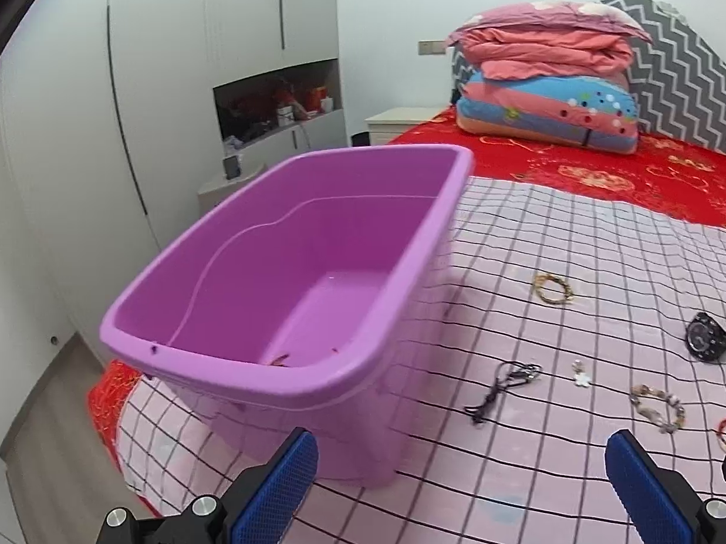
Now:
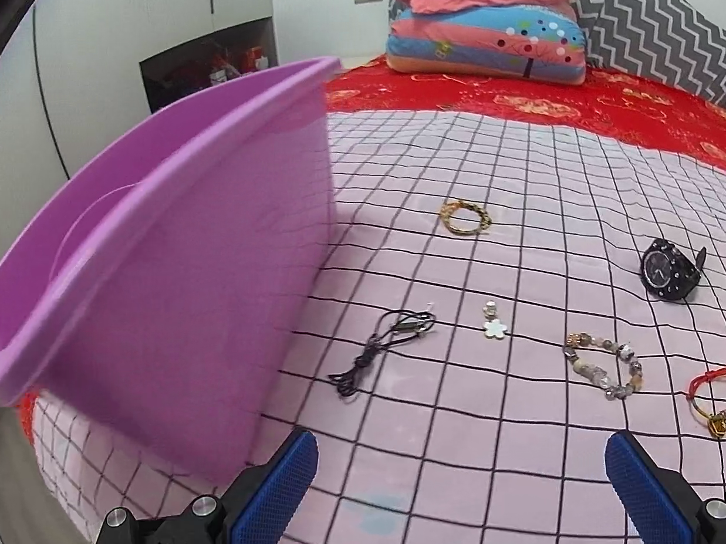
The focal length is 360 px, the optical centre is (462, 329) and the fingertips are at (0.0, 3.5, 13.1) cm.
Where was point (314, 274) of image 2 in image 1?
[440, 327]
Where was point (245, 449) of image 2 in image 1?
[396, 461]
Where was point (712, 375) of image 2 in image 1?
out of view
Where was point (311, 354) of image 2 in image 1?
[445, 390]
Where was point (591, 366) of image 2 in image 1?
[649, 409]
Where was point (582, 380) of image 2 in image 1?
[643, 418]
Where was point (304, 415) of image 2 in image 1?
[445, 436]
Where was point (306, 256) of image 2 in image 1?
[435, 312]
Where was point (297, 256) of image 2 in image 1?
[429, 311]
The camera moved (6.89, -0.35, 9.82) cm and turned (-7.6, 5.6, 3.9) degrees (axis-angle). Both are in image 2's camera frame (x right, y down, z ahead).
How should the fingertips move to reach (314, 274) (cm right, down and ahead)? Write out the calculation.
Same point in image 1: (440, 327)
Lens distortion: too large to triangulate
Depth by eye ≈ 31.4 cm
Right of the camera ≈ -13.8 cm
Down from the camera ≈ -5.1 cm
From the fingertips = (right, down, depth) - fingertips = (-13.8, -5.1, 31.4) - (0.0, 3.5, 13.1) = (-13.8, -8.6, 18.3) cm
Is that point where the fingertips would close? no
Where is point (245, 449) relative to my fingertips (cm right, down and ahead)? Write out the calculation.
Same point in image 1: (396, 461)
Lens distortion: too large to triangulate
Depth by eye ≈ 20.4 cm
Right of the camera ≈ -14.8 cm
Down from the camera ≈ 8.2 cm
From the fingertips = (right, down, depth) - fingertips = (-14.8, 8.2, 20.4) - (0.0, 3.5, 13.1) = (-14.8, 4.7, 7.3) cm
Is that point where the fingertips would close? no
